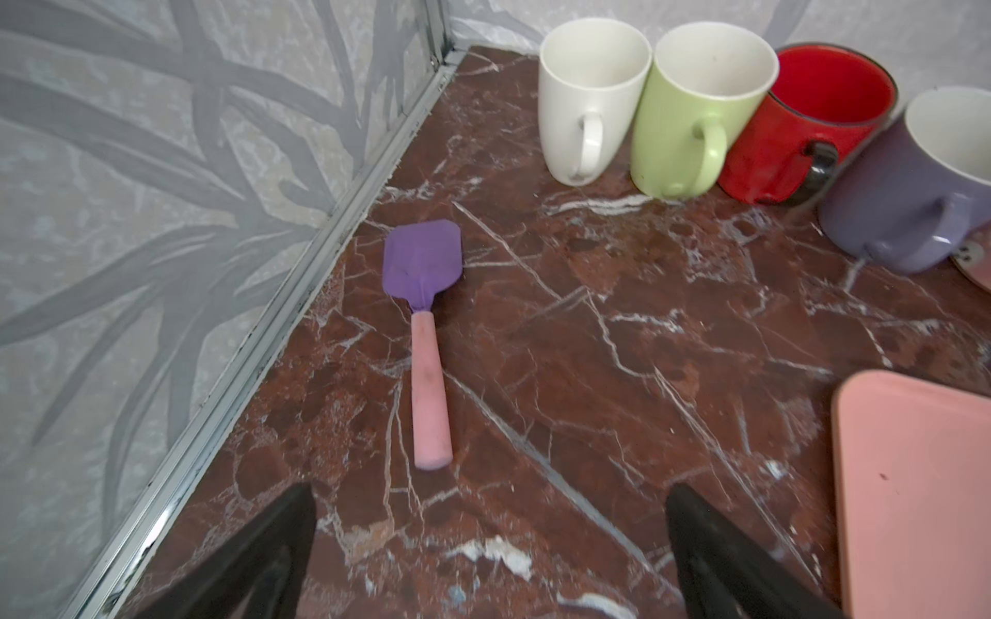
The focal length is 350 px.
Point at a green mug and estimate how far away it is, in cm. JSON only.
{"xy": [714, 69], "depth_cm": 27.4}
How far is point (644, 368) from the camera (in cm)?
26.3
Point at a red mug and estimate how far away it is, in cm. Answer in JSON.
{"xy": [831, 99], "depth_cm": 27.9}
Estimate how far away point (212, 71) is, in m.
0.260
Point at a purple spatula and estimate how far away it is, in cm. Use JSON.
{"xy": [421, 263], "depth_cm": 28.6}
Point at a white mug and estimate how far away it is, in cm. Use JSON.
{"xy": [596, 54], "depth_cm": 28.4}
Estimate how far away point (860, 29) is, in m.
0.337
